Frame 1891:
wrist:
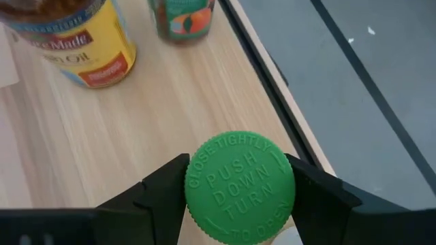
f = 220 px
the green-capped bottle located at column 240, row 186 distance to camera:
82 mm
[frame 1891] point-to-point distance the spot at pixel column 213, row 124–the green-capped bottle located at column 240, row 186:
138 mm
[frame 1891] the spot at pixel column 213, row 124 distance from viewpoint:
218 mm
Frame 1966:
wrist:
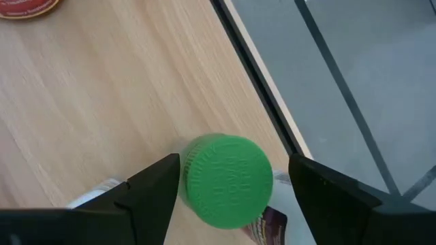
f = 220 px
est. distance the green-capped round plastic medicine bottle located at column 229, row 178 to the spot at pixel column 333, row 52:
1416 mm
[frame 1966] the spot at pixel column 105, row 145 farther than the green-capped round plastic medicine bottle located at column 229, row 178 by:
79 mm
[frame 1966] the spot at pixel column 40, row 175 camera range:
164 mm
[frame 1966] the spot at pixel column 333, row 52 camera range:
1268 mm
